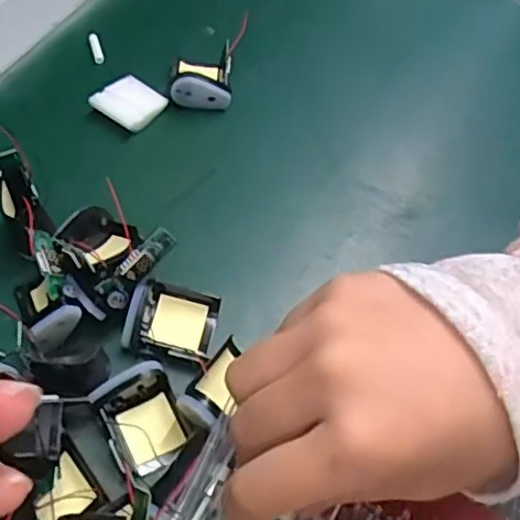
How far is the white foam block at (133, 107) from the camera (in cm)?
40.3
